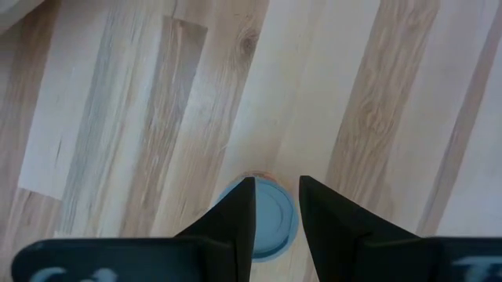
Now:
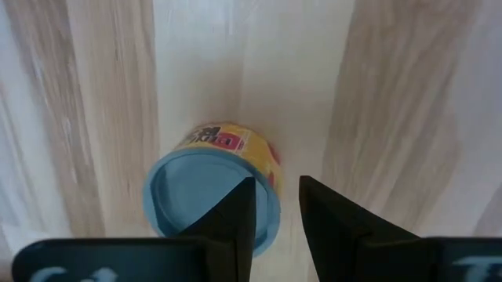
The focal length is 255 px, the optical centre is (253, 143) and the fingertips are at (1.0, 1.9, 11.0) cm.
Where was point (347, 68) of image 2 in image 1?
[336, 152]
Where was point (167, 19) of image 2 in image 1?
[245, 113]
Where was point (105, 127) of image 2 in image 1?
[182, 166]
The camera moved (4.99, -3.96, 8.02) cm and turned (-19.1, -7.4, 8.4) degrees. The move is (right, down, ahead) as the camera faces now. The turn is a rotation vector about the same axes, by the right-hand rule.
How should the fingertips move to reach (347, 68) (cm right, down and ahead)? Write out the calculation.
In image 1: (336, 152)
Lens distortion: small
Without the rotation = (336, 152) rotated by (19.1, 7.4, -8.4) degrees = (374, 46)
Parallax in x = 374 − 347 = 27 px
Pixels from centre = 374 − 253 = 121 px
Depth = (focal length × move right − pixels from centre × move ahead) ÷ parallax = (255 × 4.99 − 121 × 8.02) ÷ 27 = (1272.45 − 970.42) ÷ 27 = 302.03 ÷ 27 = 11.2 cm
Right of the camera = (x − centre x) × depth ÷ focal length = (347 − 253) × 11.2 ÷ 255 = 4.1 cm
Down from the camera = (y − centre y) × depth ÷ focal length = (68 − 143) × 11.2 ÷ 255 = -3.3 cm
From the fingertips = (right, down, depth) − fingertips = (4.1, -3.3, 11.2) − (1.0, 1.9, 11.0) = (3.1, -5.2, 0.2) cm
If I closed now, would that point be between the fingertips? no
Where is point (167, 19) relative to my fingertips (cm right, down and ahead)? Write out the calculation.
In image 1: (245, 113)
Lens distortion: small
Without the rotation = (245, 113) rotated by (19.1, 7.4, -8.4) degrees = (268, 19)
Parallax in x = 268 − 167 = 101 px
Pixels from centre = 268 − 253 = 15 px
Depth = (focal length × move right − pixels from centre × move ahead) ÷ parallax = (255 × 4.99 − 15 × 8.02) ÷ 101 = (1272.45 − 120.3) ÷ 101 = 1152.15 ÷ 101 = 11.4 cm
Right of the camera = (x − centre x) × depth ÷ focal length = (167 − 253) × 11.4 ÷ 255 = -3.8 cm
Down from the camera = (y − centre y) × depth ÷ focal length = (19 − 143) × 11.4 ÷ 255 = -5.5 cm
From the fingertips = (right, down, depth) − fingertips = (-3.8, -5.5, 11.4) − (1.0, 1.9, 11.0) = (-4.8, -7.4, 0.4) cm
If I closed now, would that point be between the fingertips? no
